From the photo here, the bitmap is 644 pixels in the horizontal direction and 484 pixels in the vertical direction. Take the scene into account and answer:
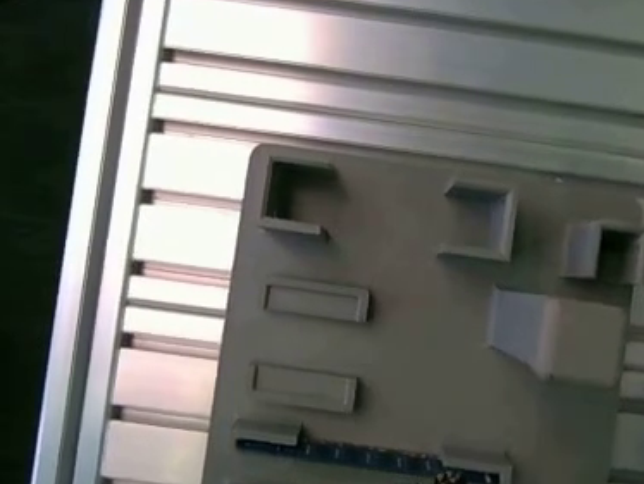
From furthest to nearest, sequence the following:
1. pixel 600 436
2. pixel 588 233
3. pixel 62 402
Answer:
pixel 62 402
pixel 600 436
pixel 588 233

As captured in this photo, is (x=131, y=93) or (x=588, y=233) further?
(x=131, y=93)

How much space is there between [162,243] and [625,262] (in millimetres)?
248

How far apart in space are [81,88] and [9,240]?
0.29 m

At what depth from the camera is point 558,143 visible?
1.223 feet

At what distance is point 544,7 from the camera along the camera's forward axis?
37.6 cm

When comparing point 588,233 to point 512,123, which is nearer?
point 588,233

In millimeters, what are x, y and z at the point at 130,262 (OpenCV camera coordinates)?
(-105, 11, 387)

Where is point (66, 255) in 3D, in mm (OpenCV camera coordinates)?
(-140, 8, 388)

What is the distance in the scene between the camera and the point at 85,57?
48.48 inches

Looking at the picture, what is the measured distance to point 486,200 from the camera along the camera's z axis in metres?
0.36

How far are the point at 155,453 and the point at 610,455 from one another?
24.9 centimetres

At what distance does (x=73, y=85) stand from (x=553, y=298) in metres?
1.16

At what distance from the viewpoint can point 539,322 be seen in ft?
0.78

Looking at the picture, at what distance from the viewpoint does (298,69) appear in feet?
1.26

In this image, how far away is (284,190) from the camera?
365mm

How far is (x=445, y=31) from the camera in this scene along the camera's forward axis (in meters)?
0.38

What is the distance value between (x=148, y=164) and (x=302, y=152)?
0.319 feet

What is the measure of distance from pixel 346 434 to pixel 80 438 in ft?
0.48

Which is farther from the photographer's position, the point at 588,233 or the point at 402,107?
the point at 402,107

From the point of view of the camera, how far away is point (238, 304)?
0.37 metres

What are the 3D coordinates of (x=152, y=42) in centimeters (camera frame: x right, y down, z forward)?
(-9.4, -11.2, 39.0)

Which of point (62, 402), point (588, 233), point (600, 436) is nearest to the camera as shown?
point (588, 233)
